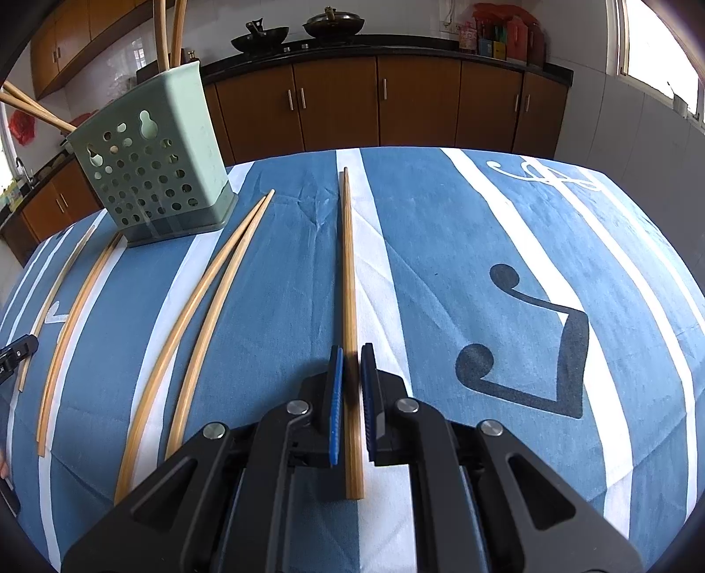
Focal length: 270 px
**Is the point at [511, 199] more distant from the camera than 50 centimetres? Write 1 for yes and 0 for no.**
0

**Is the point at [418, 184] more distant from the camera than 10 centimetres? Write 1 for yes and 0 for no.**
1

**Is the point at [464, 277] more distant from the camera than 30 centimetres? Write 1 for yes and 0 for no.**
0

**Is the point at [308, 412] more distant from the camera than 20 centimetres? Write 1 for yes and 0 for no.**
0

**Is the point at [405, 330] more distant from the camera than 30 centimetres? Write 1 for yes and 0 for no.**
0

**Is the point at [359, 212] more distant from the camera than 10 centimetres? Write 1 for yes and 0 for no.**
1

